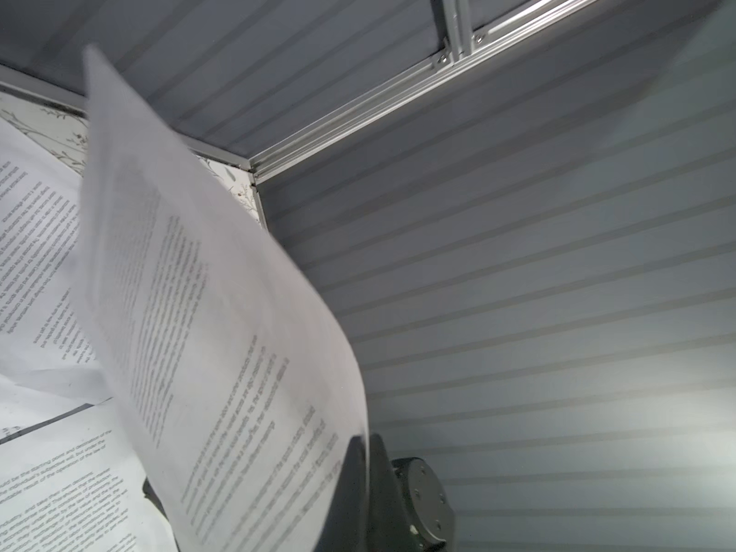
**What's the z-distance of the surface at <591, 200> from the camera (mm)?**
477

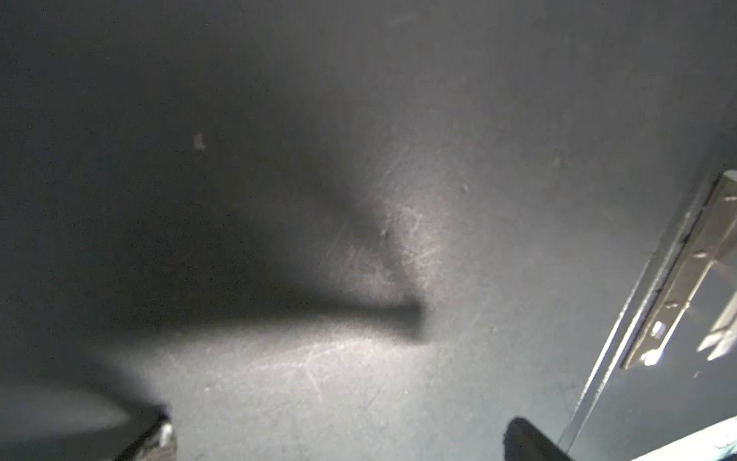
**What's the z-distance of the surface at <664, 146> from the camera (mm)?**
122

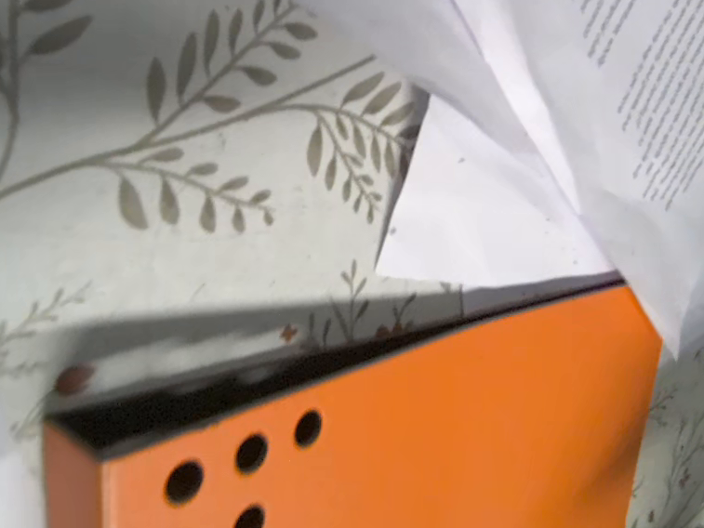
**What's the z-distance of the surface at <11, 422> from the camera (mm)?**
111

